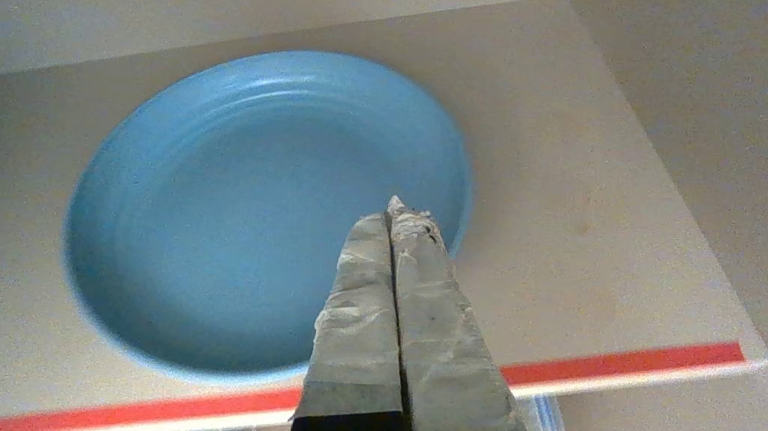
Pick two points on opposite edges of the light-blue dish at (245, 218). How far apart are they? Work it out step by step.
Physical size ≈ 20.2 cm
Opposite edges: (102, 332), (415, 85)
Size in the image = √((415 - 102)² + (332 - 85)²) = 399 px
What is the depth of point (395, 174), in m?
0.26
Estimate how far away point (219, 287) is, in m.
0.24
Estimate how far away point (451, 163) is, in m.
0.24
